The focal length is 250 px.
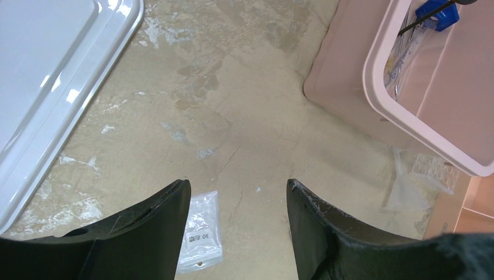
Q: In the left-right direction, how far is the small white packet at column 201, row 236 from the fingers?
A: Left 2.1 inches
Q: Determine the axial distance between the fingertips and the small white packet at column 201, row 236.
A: 1.6 inches
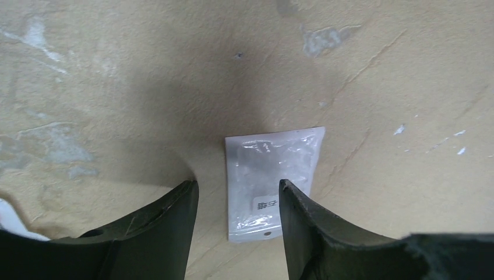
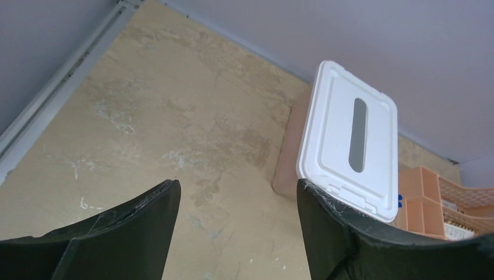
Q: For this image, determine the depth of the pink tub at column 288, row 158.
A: 19.6 inches
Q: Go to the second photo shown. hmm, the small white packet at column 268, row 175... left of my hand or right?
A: Right
